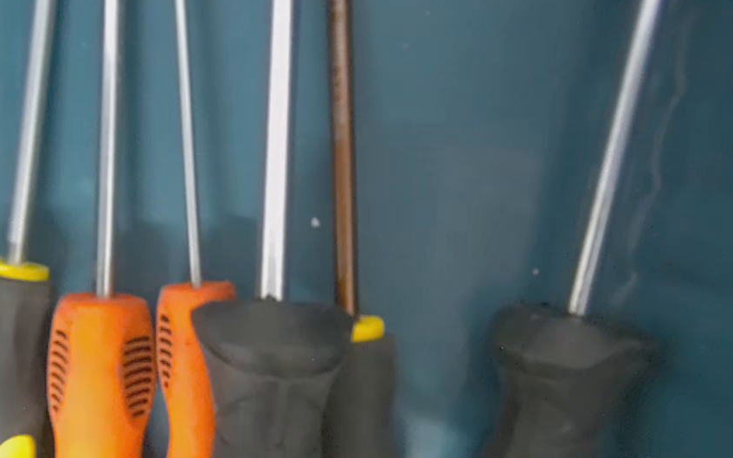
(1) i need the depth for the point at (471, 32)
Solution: Roughly 12.1 centimeters.
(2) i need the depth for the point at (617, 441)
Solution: Roughly 12.1 centimeters.
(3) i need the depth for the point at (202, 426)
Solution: Roughly 10.5 centimeters.
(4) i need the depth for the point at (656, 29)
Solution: Roughly 12.1 centimeters.
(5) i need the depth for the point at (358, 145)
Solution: Roughly 12.2 centimeters.
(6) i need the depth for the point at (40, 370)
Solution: Roughly 10.9 centimeters.
